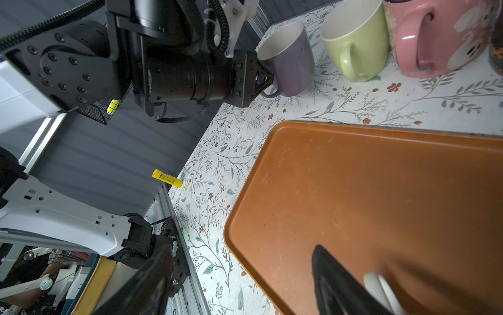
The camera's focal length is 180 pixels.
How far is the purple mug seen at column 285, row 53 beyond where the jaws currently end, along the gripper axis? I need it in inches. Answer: 9.7
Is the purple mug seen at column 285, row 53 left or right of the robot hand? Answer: right
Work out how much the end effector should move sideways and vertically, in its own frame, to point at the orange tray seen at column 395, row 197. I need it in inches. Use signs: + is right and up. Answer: 7.3, -2.0
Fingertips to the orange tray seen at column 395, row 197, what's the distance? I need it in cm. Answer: 21.8
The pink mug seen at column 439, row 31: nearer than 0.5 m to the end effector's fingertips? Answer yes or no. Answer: Yes
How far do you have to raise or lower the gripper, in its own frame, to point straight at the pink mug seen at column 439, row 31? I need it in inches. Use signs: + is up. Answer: 4.4
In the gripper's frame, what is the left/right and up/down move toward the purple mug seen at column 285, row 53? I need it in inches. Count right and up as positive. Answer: 2.8, 3.7
